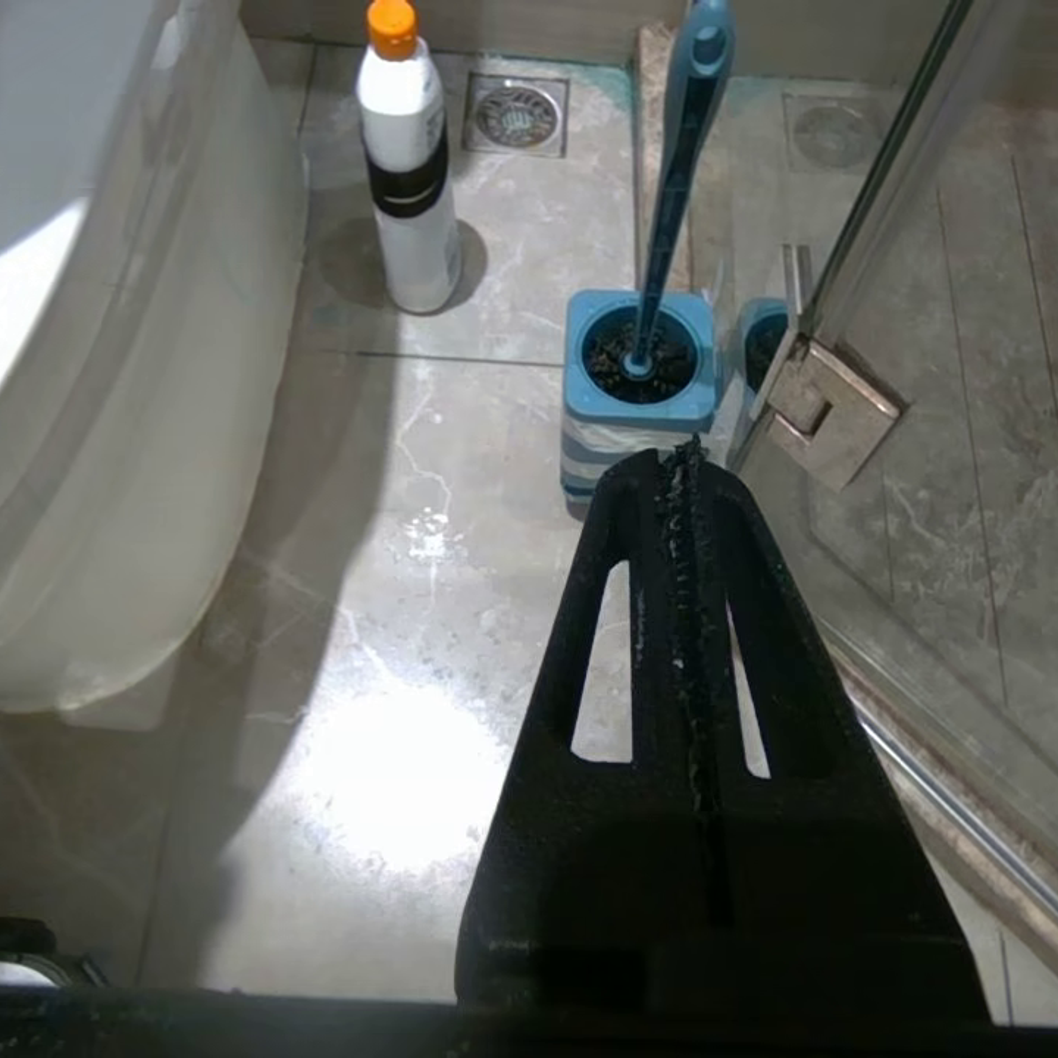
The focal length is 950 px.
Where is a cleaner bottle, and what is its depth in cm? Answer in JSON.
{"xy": [398, 83], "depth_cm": 63.6}
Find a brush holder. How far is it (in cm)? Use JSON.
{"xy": [626, 413], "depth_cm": 62.5}
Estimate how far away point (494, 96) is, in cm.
94.1
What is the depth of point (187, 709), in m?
0.699
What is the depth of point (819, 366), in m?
0.460
